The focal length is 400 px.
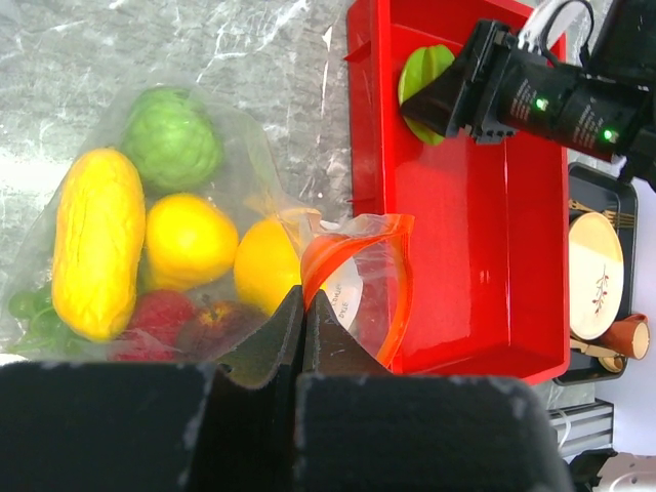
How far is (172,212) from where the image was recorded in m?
0.271

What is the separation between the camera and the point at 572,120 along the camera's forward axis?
0.311 meters

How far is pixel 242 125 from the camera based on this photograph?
36.3cm

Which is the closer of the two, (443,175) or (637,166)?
(637,166)

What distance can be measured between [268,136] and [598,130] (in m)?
0.272

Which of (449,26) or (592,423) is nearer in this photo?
(449,26)

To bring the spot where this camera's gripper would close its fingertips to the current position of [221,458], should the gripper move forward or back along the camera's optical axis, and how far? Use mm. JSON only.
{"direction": "back", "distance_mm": 107}

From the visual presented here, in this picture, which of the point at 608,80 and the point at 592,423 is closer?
the point at 608,80

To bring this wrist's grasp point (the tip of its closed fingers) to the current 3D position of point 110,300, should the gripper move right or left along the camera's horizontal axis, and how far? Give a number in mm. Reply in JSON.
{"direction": "left", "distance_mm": 122}

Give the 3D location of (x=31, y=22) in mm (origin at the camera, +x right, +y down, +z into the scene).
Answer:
(-210, -161, 283)

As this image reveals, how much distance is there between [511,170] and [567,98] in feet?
0.768

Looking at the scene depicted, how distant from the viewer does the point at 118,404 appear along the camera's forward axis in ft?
0.103

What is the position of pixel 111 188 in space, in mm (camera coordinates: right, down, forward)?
(-132, -37, 244)

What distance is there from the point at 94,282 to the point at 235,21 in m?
0.263

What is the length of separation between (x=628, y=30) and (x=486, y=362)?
37.4 centimetres

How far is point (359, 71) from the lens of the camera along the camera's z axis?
0.397 meters

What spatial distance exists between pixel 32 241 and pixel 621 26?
43.8 cm

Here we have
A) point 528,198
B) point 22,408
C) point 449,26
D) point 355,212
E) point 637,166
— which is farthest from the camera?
point 528,198

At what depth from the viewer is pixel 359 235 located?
0.543 ft

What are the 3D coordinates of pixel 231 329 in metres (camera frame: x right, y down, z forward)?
(-0.069, 0.059, 0.292)

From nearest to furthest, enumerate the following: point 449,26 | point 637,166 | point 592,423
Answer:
point 637,166 < point 449,26 < point 592,423

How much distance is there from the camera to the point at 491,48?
34.0 centimetres

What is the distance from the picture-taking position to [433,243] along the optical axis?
483 mm

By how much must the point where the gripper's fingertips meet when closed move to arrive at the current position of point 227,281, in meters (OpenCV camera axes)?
(-0.067, 0.006, 0.144)

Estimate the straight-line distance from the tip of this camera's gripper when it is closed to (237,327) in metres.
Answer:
0.159

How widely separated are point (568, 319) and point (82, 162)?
0.542m

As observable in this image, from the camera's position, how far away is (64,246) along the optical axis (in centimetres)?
23.5
